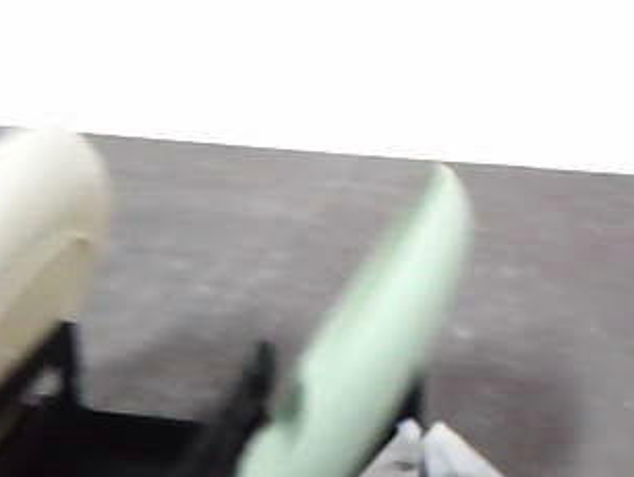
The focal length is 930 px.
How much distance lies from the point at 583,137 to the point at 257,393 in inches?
17.72

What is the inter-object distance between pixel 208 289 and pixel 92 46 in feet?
1.12

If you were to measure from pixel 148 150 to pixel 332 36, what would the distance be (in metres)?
0.20

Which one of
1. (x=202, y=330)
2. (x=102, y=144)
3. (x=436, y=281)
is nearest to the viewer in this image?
(x=436, y=281)

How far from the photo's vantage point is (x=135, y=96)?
896 millimetres

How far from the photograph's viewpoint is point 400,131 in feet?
2.73

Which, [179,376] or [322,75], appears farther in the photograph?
[322,75]

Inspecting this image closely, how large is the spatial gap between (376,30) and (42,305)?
45.8 centimetres

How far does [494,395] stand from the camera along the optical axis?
0.52 metres

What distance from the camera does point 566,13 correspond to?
2.440 ft

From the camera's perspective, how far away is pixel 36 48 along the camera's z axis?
0.90m

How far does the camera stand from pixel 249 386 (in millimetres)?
430

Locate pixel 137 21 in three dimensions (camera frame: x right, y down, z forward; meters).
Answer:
(-0.157, -0.192, 0.863)

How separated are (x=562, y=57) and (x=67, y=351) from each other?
18.77 inches

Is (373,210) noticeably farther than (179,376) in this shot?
Yes

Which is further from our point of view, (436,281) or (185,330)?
(185,330)

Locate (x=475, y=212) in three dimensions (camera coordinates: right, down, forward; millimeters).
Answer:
(124, -21, 722)

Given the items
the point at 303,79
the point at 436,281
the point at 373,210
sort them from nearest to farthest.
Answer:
1. the point at 436,281
2. the point at 373,210
3. the point at 303,79

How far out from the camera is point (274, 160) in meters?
0.84

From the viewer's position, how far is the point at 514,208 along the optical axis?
0.72m

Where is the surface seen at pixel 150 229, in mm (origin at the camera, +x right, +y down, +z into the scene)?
(-125, -7, 730)

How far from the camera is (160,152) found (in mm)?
866

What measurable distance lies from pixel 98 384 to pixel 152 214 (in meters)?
0.22
